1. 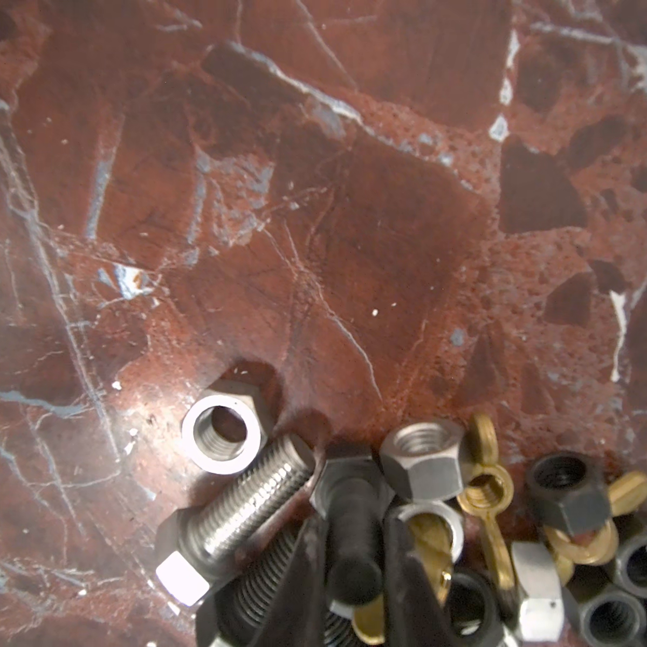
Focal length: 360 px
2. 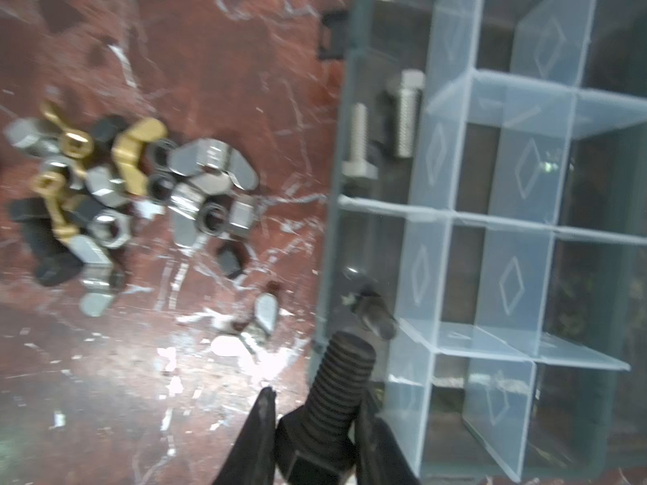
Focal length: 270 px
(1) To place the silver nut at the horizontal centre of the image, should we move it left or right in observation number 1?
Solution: left
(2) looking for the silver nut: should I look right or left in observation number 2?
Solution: left
